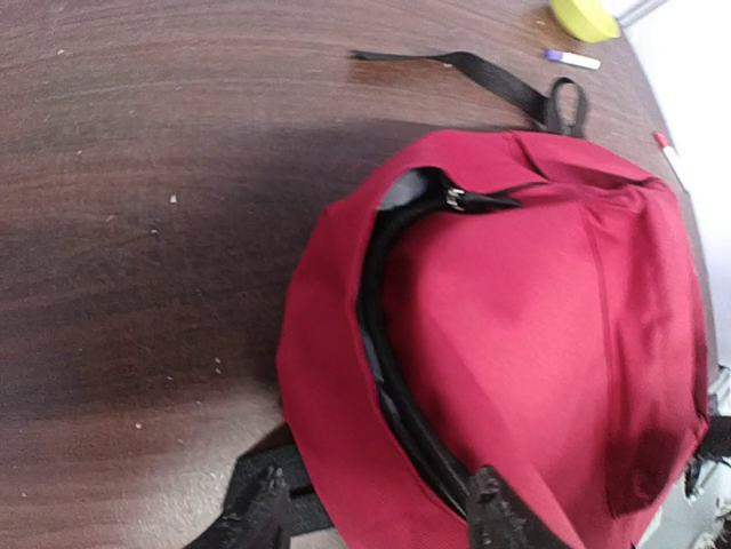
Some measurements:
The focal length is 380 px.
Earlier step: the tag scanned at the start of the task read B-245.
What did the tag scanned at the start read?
B-245
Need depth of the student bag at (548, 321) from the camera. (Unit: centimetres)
approximately 16.4 cm
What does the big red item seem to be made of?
Fabric
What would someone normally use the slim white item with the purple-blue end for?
Writing or drawing
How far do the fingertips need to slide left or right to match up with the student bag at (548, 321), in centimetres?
7.8 cm right
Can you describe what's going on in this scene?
A red backpack with a black zipper and black straps lies on a dark wood-grain tabletop, with its zipper partly open. Dark gripper fingers reach in from the bottom edge, and near the top right there are a couple of markers and part of a yellow-green object.
